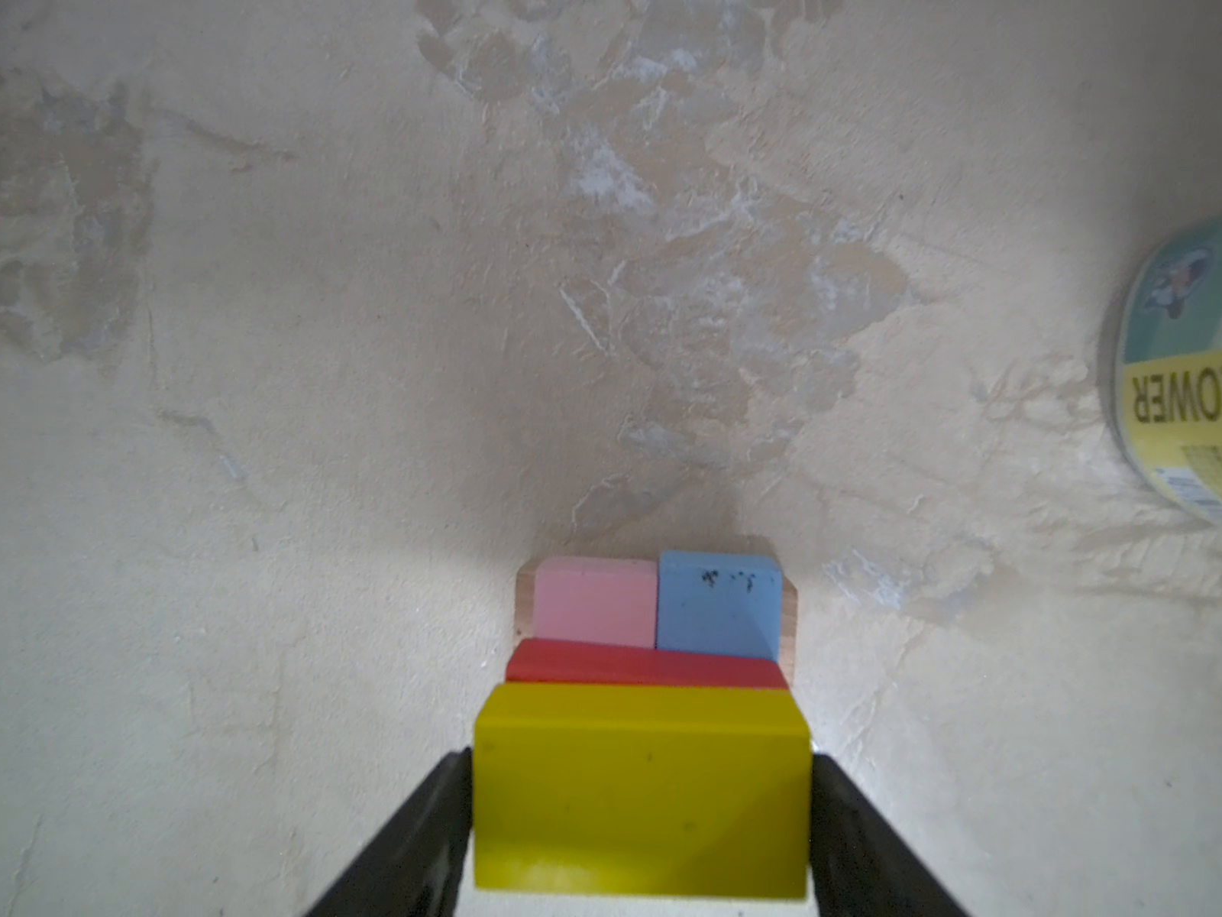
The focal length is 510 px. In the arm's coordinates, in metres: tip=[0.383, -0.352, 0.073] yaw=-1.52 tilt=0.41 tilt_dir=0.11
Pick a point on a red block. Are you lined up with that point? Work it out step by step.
Red block: at (547, 660)
Where the gripper would land: (634, 740)
Error right in the picture ≈ -0.020 m
Error up in the picture ≈ 0.007 m
Picture right, in the arm's axes = (cos(yaw), sin(yaw)) = (cos(-1.52), sin(-1.52)) = (0.051, -0.999)
Picture up, in the arm's axes = (-sin(yaw), cos(yaw)) = (0.999, 0.051)
Move = error right · picture right + error up · picture up = -0.020 · (0.051, -0.999) + 0.007 · (0.999, 0.051) = (0.006, 0.020) m
Target = tip + move = (0.383, -0.352) + (0.006, 0.020) = (0.389, -0.332) m
Distance to move = √(0.006² + 0.020²) = 0.021 m
Lined up (within 0.02 m)? 0.021 ≥ 0.02, so no
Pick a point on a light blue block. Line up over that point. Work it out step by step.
Light blue block: at (721, 594)
Where the gripper would land: (634, 740)
Error right in the picture ≈ 0.019 m
Error up in the picture ≈ 0.017 m
Picture right, in the arm's axes = (cos(yaw), sin(yaw)) = (cos(-1.52), sin(-1.52)) = (0.051, -0.999)
Picture up, in the arm's axes = (-sin(yaw), cos(yaw)) = (0.999, 0.051)
Move = error right · picture right + error up · picture up = 0.019 · (0.051, -0.999) + 0.017 · (0.999, 0.051) = (0.018, -0.018) m
Target = tip + move = (0.383, -0.352) + (0.018, -0.018) = (0.401, -0.370) m
Distance to move = √(0.018² + (-0.018)²) = 0.025 m
Lined up to begin with (within 0.02 m)? 0.025 ≥ 0.02, so no
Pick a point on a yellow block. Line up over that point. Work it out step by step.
Yellow block: at (639, 791)
Where the gripper would land: (634, 740)
Error right in the picture ≈ 0.001 m
Error up in the picture ≈ -0.006 m
Picture right, in the arm's axes = (cos(yaw), sin(yaw)) = (cos(-1.52), sin(-1.52)) = (0.051, -0.999)
Picture up, in the arm's axes = (-sin(yaw), cos(yaw)) = (0.999, 0.051)
Move = error right · picture right + error up · picture up = 0.001 · (0.051, -0.999) + (-0.006) · (0.999, 0.051) = (-0.006, -0.001) m
Target = tip + move = (0.383, -0.352) + (-0.006, -0.001) = (0.377, -0.353) m
Distance to move = √((-0.006)² + (-0.001)²) = 0.006 m
Lined up to begin with (within 0.02 m)? 0.006 < 0.02, so yes
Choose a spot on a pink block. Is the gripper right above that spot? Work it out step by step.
Pink block: at (593, 597)
Where the gripper would land: (634, 740)
Error right in the picture ≈ -0.010 m
Error up in the picture ≈ 0.016 m
Picture right, in the arm's axes = (cos(yaw), sin(yaw)) = (cos(-1.52), sin(-1.52)) = (0.051, -0.999)
Picture up, in the arm's axes = (-sin(yaw), cos(yaw)) = (0.999, 0.051)
Move = error right · picture right + error up · picture up = -0.010 · (0.051, -0.999) + 0.016 · (0.999, 0.051) = (0.015, 0.011) m
Target = tip + move = (0.383, -0.352) + (0.015, 0.011) = (0.398, -0.341) m
Distance to move = √(0.015² + 0.011²) = 0.019 m
Lined up (within 0.02 m)? 0.019 < 0.02, so yes
